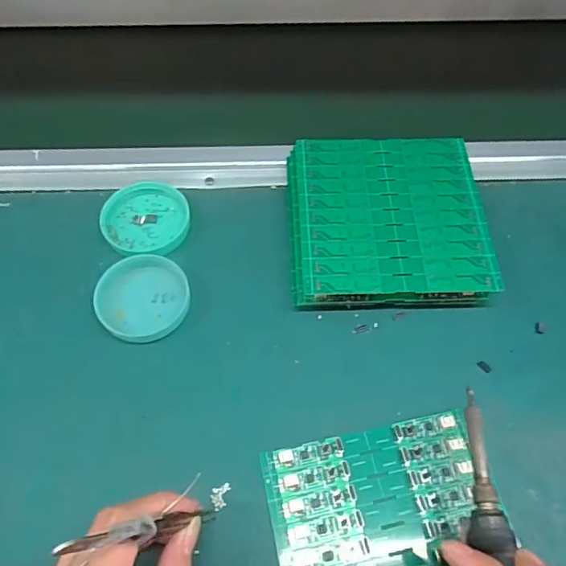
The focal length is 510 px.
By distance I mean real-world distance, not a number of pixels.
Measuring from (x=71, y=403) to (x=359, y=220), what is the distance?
23.3 cm

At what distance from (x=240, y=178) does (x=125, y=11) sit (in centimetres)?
38.0

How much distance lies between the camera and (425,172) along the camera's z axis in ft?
1.298

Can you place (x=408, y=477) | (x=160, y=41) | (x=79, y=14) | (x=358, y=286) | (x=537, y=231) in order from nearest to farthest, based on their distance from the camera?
1. (x=408, y=477)
2. (x=358, y=286)
3. (x=537, y=231)
4. (x=79, y=14)
5. (x=160, y=41)

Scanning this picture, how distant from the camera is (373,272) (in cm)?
35.1

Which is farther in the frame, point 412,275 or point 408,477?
point 412,275

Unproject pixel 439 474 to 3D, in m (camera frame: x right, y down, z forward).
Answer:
(0.095, 0.117, 0.309)

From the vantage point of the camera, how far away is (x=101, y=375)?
1.107ft

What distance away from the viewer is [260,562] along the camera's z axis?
28.5 centimetres

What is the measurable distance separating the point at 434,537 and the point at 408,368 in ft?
0.338

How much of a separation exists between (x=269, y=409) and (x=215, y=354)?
0.054 m

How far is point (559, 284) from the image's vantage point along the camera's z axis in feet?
1.249

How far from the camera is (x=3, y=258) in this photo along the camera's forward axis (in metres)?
0.384

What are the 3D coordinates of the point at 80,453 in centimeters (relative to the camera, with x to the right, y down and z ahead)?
(-12.6, 10.6, 31.6)

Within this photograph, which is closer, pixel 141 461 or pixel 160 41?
pixel 141 461

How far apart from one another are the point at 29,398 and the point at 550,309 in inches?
14.36

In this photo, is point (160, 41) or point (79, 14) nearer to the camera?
point (79, 14)

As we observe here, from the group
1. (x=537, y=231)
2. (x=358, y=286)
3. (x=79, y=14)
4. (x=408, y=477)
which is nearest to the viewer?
(x=408, y=477)

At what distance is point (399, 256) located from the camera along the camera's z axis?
35.9cm

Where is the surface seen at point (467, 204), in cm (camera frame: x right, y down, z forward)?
(13.8, -5.9, 38.0)

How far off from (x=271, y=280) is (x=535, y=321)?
19.3 cm

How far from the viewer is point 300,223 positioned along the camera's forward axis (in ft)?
1.222

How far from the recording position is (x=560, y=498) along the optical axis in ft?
1.001
